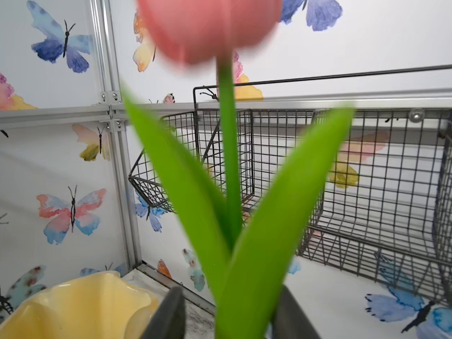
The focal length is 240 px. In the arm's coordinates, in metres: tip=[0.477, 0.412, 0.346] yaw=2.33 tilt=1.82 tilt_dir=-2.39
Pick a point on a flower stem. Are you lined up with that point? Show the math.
Flower stem: pixel (225, 75)
Where the gripper would land if lowered straight down: (223, 301)
Gap right in the image ≈ 0.002 m
Gap up in the image ≈ -0.001 m
Image right, in the arm's axes = (cos(yaw), sin(yaw)) = (cos(2.33), sin(2.33)) = (-0.688, 0.725)
Image up, in the arm's axes = (-sin(yaw), cos(yaw)) = (-0.725, -0.688)
Move = gap right × image right + gap up × image up = 0.002 × (-0.688, 0.725) + (-0.001) × (-0.725, -0.688) = (-0.001, 0.002) m
Target = tip + move = (0.477, 0.412) + (-0.001, 0.002) = (0.476, 0.414) m
Distance to move = √((-0.001)² + 0.002²) = 0.002 m
Lined up (within 0.02 m)? 0.002 < 0.02, so yes
